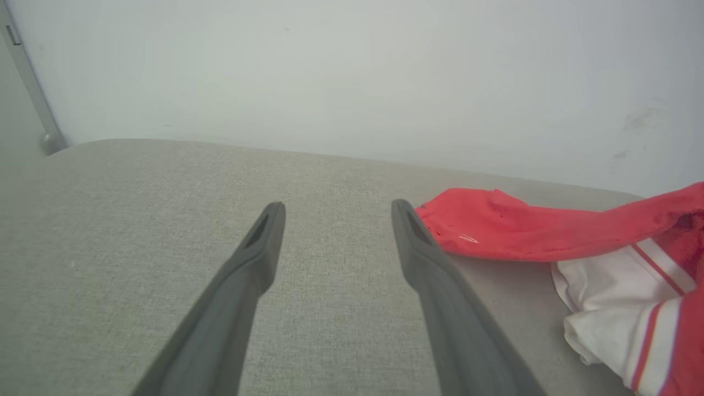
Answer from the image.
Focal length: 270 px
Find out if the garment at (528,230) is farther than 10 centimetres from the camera Yes
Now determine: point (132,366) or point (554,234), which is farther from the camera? point (554,234)
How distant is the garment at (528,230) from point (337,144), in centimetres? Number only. 45.1
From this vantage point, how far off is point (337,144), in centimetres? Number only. 64.2
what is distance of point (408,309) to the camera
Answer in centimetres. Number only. 21.3
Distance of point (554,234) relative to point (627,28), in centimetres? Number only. 59.2
